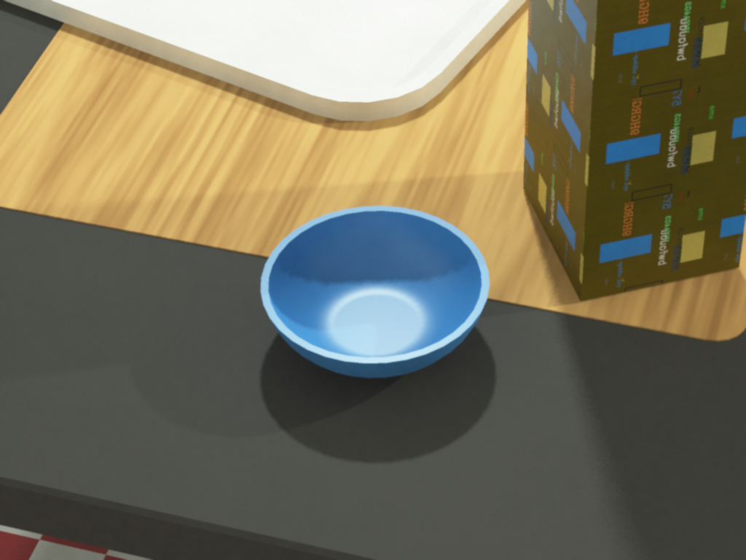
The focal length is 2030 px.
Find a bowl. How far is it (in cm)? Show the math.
Location: (375, 290)
Edge pixels: (261, 291), (487, 291)
Size in pixels = 487 − 261 = 226 px
True size ≈ 8.8 cm
Distance from the camera = focal length × true size ÷ size in pixels = 2030 × 8.8 ÷ 226 = 79.0 cm
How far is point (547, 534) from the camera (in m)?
0.74
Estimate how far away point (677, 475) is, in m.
0.76
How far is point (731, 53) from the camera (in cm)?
75.4
